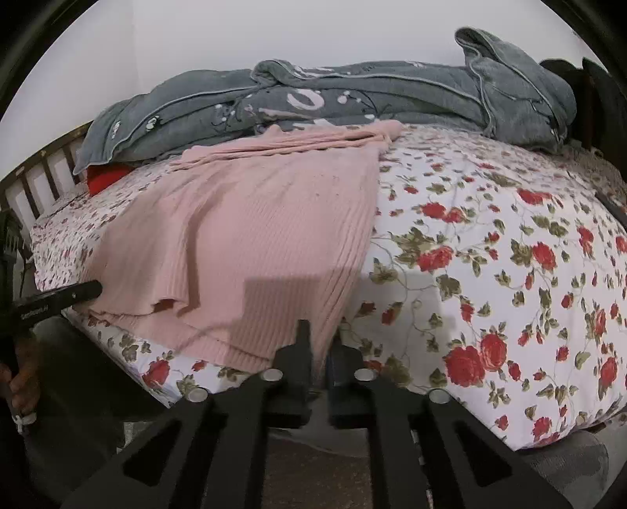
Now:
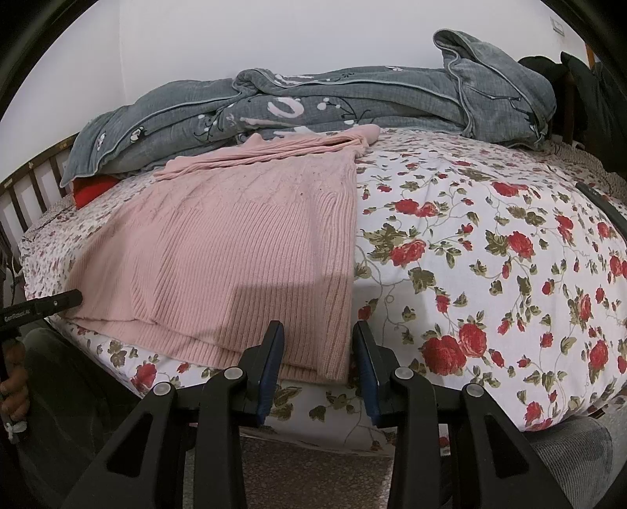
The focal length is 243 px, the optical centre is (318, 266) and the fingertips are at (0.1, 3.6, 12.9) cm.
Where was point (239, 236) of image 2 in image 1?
[257, 230]
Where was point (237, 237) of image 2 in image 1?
[255, 230]
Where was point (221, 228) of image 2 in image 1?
[239, 220]
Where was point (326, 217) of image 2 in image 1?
[348, 216]
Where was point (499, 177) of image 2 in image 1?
[523, 184]
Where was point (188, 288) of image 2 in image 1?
[205, 283]
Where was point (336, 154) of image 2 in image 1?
[358, 150]
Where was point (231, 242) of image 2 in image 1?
[249, 235]
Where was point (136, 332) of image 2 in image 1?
[149, 326]
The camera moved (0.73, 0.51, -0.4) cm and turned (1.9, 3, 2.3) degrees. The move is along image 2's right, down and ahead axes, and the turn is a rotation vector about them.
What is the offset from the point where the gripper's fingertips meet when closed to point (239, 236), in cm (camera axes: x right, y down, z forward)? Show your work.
In image 1: (257, 230)
Lens distortion: small
With the camera's turn undone = (257, 230) rotated by (-1.9, -3, -2.3) degrees = (242, 240)
Disparity in y = 240 - 236 = 4 px, too small to triangulate
Depth by eye ≈ 15.3 cm
Right of the camera ≈ -5.2 cm
Down from the camera ≈ -2.0 cm
From the fingertips = (right, down, depth) - fingertips = (-5.2, -2.0, 15.3) - (0.1, 3.6, 12.9) = (-5.3, -5.6, 2.4) cm
Would the fingertips close on that exact spot? no
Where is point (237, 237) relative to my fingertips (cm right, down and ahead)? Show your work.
In image 1: (255, 230)
Lens distortion: small
With the camera's turn undone = (255, 230) rotated by (-1.9, -3, -2.3) degrees = (240, 241)
Disparity in y = 241 - 237 = 4 px, too small to triangulate
Depth by eye ≈ 15.3 cm
Right of the camera ≈ -5.3 cm
Down from the camera ≈ -2.0 cm
From the fingertips = (right, down, depth) - fingertips = (-5.3, -2.0, 15.3) - (0.1, 3.6, 12.9) = (-5.4, -5.6, 2.4) cm
Would the fingertips close on that exact spot? no
